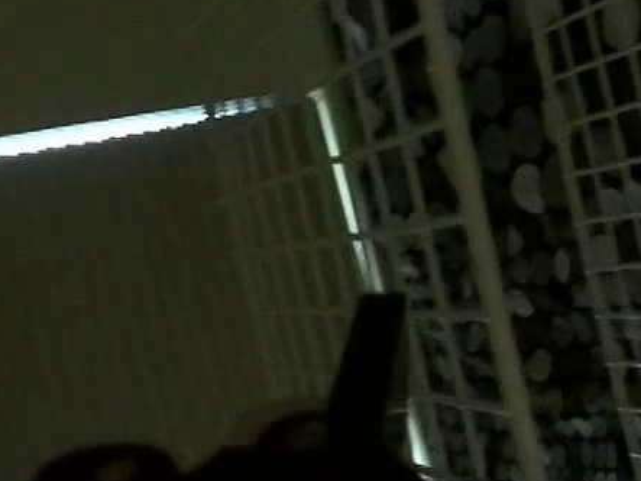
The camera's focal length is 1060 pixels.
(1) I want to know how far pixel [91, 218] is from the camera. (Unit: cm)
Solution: 105.9 cm
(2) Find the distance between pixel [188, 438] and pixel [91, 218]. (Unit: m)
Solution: 0.230 m
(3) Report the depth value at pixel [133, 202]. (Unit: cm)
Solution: 106.9 cm
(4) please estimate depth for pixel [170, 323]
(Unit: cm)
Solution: 106.7 cm
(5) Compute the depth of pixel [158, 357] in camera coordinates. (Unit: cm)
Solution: 106.2 cm
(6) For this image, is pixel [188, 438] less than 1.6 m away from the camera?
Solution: yes
